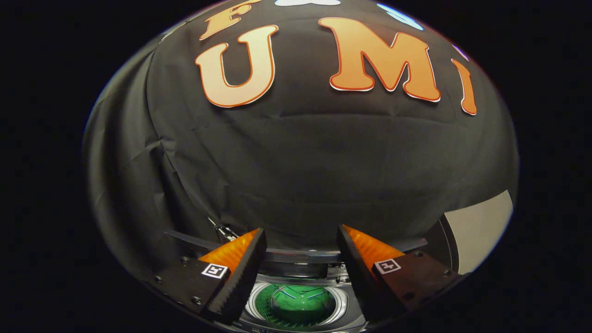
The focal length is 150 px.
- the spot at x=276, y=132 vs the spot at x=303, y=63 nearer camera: the spot at x=303, y=63
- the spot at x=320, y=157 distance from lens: 43.3 cm
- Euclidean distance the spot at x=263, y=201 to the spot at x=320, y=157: 31.4 cm
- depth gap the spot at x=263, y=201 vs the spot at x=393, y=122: 25.4 cm
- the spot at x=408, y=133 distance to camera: 33.6 cm
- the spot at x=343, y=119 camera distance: 35.7 cm
